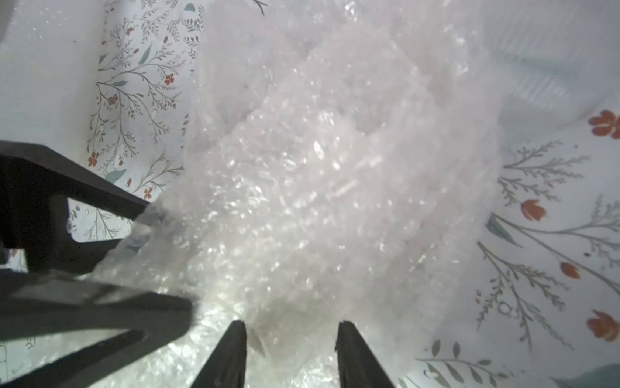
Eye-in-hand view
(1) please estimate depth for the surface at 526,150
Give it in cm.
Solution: I'd estimate 15.7cm.
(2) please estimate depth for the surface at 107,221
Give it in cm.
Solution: I'd estimate 23.9cm.
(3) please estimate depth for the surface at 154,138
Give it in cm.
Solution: I'd estimate 25.5cm.
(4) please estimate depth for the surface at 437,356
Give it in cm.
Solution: I'd estimate 14.0cm.
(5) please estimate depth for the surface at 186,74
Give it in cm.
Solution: I'd estimate 26.9cm.
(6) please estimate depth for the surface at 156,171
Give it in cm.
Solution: I'd estimate 24.0cm.
